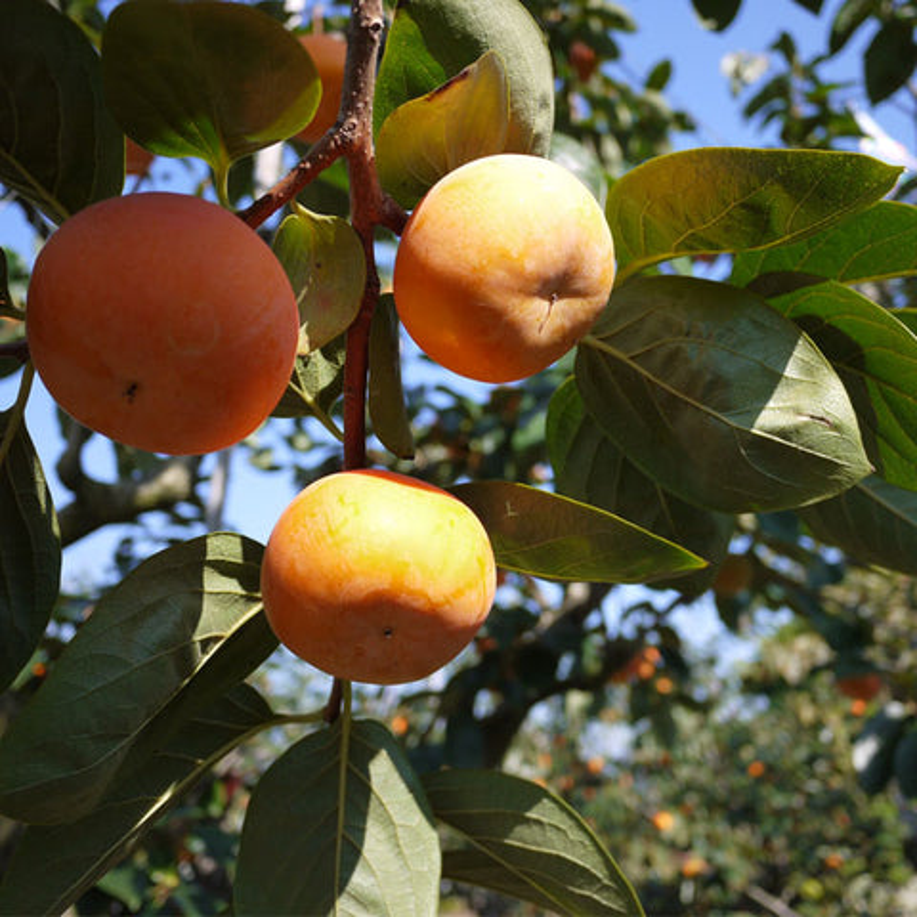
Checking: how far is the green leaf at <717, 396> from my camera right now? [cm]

42.7 cm

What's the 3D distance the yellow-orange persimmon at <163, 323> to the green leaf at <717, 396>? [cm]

17.6 cm

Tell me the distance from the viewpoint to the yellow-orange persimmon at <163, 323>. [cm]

34.2 cm

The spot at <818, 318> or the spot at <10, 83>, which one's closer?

the spot at <10, 83>

